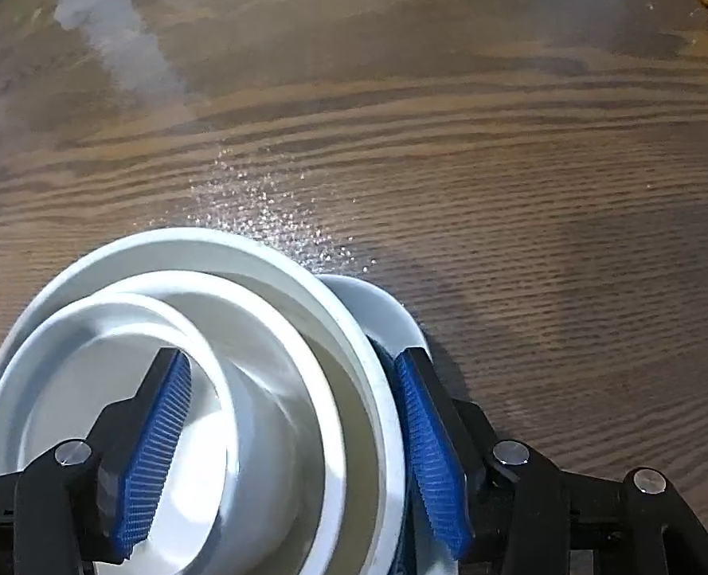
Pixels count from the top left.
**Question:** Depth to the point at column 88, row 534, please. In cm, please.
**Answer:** 6.3 cm

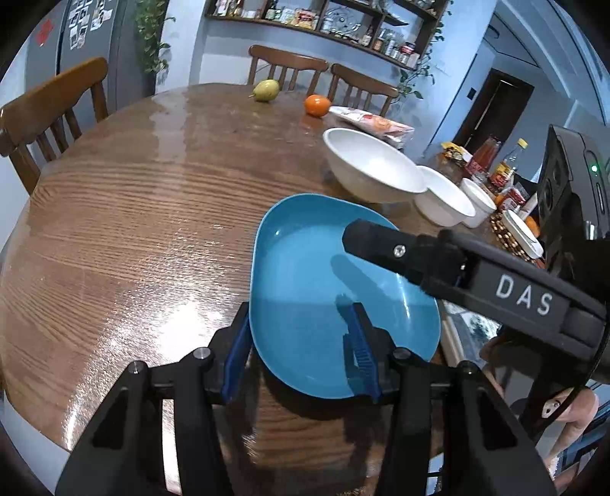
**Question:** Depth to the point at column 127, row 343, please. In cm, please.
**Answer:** 10.5 cm

